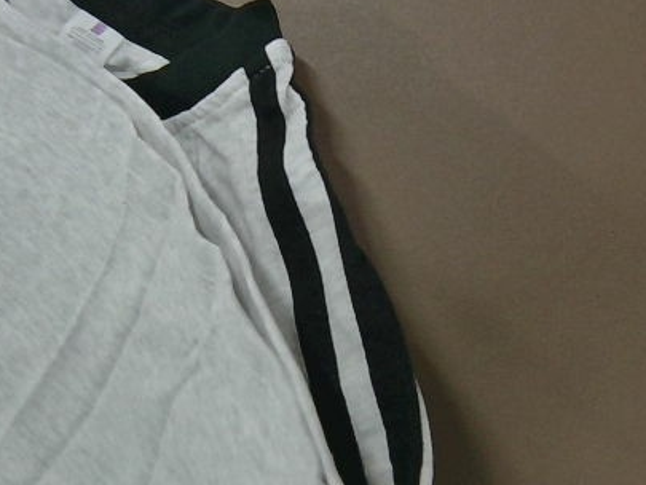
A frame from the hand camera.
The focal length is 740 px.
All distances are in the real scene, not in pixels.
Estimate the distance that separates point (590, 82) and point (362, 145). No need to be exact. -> About 0.08m
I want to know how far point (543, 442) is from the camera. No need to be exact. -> About 0.23m
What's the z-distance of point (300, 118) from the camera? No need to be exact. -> About 0.26m
